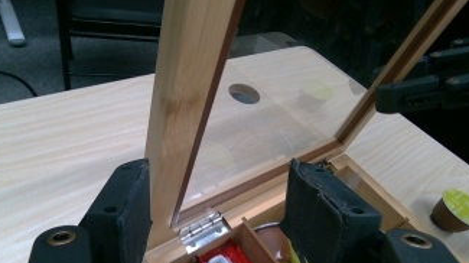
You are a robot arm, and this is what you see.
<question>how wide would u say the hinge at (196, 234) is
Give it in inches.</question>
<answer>Approximately 0.6 inches.</answer>
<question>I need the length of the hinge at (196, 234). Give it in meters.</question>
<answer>Maybe 0.034 meters.</answer>
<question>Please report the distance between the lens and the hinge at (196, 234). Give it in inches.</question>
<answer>It's 8.7 inches away.</answer>
